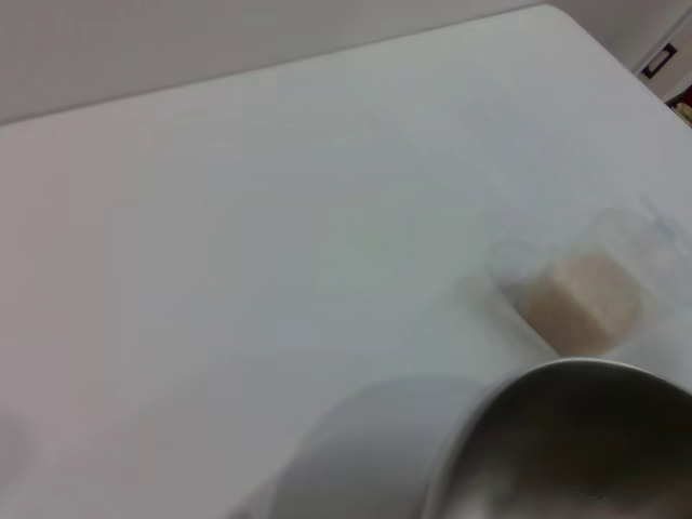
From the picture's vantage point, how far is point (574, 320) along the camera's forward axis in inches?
16.22

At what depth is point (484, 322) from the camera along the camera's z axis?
421mm

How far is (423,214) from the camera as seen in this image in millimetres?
461

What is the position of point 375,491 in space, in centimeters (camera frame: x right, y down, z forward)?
(1.8, 11.3, 32.7)

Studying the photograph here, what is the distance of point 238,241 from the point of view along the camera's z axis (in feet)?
1.27

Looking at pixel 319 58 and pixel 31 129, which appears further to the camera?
pixel 319 58

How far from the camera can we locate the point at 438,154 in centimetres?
50.8

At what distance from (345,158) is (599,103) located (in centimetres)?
32.9

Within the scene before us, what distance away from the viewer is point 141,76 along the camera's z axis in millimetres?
413

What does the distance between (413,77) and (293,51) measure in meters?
0.12

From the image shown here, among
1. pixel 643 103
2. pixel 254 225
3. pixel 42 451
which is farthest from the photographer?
pixel 643 103

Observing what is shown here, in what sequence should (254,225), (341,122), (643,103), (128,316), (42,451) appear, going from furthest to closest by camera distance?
1. (643,103)
2. (341,122)
3. (254,225)
4. (128,316)
5. (42,451)

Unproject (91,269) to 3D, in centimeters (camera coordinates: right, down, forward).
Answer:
(-12.6, 0.4, 33.9)

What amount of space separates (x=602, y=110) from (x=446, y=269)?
323 mm

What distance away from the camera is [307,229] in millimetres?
412

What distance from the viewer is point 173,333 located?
336 mm

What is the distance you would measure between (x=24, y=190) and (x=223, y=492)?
0.19 m

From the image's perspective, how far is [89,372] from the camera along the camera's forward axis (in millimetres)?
307

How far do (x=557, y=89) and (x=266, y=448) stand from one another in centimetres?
48.2

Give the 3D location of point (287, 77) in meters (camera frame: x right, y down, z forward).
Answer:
(-0.039, -0.139, 0.497)

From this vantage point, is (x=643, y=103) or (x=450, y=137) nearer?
(x=450, y=137)

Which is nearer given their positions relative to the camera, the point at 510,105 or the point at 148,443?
the point at 148,443

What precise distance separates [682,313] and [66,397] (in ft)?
1.42
